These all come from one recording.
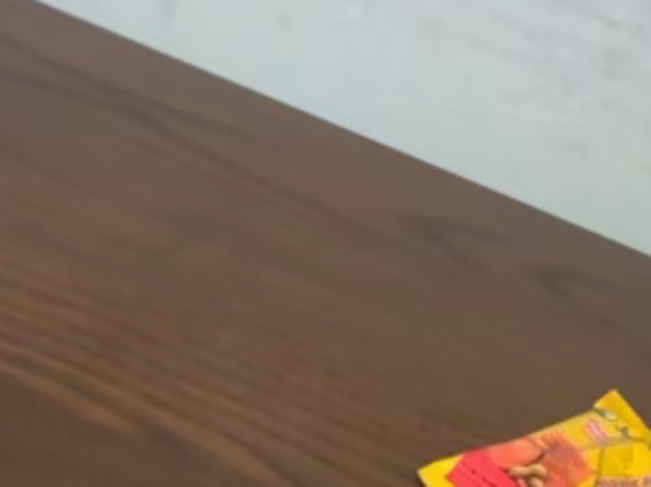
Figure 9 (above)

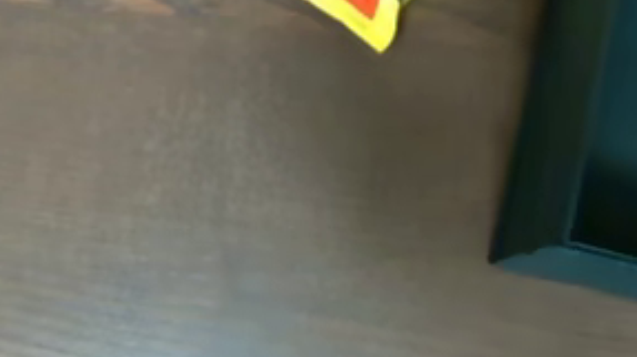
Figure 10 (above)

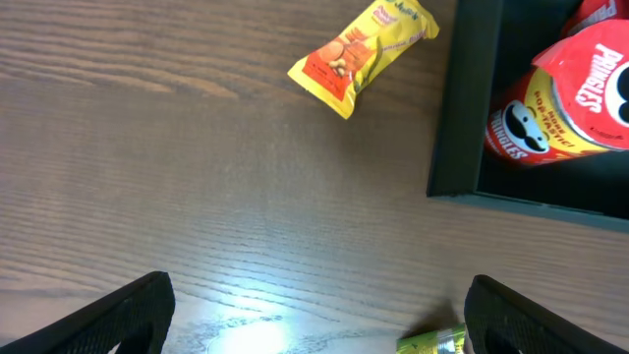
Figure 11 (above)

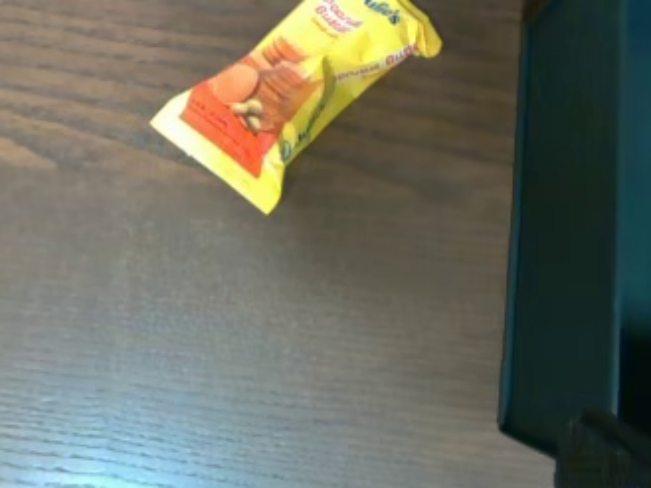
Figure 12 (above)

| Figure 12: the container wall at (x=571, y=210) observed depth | 23.6cm |
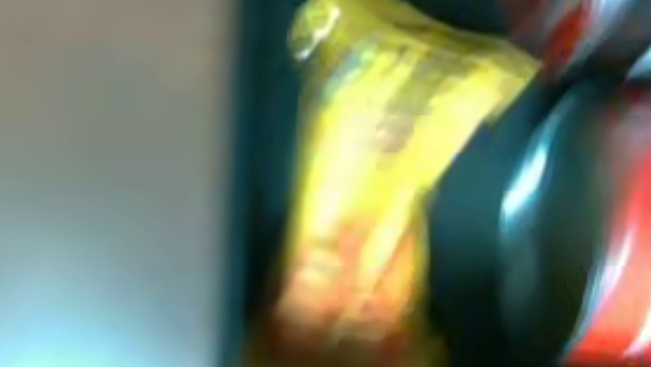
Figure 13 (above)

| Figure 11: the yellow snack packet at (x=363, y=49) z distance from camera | 24.6cm |
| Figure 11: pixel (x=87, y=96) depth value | 28.9cm |
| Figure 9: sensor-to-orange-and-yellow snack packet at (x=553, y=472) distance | 31.4cm |
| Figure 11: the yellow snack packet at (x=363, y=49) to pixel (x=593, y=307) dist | 27.5cm |
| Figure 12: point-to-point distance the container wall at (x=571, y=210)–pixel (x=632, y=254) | 7.0cm |
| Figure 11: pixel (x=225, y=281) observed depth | 26.9cm |
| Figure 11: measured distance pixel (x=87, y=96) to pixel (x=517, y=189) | 38.5cm |
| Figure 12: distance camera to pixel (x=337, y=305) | 27.7cm |
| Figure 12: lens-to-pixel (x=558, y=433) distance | 22.8cm |
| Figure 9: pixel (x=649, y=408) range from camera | 42.4cm |
